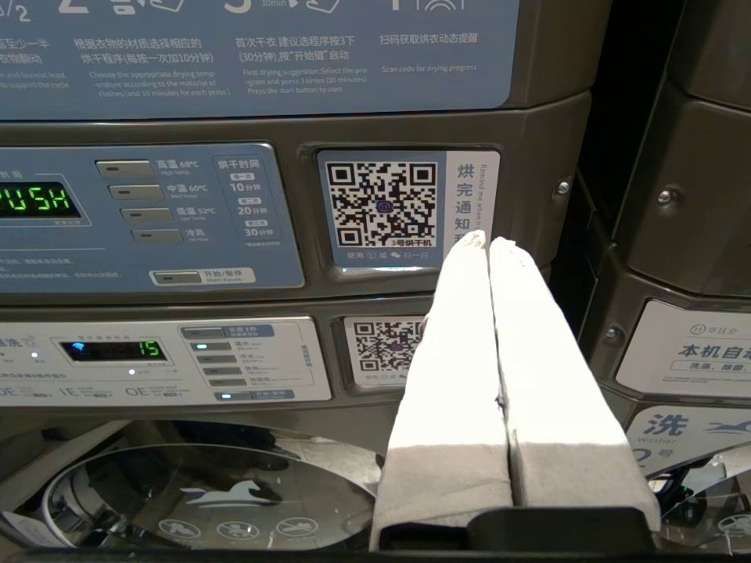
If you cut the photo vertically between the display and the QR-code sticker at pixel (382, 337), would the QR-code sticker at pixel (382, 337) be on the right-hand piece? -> Yes
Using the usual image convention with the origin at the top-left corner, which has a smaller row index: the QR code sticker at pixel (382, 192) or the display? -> The QR code sticker
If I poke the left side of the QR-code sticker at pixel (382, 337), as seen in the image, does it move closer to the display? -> No
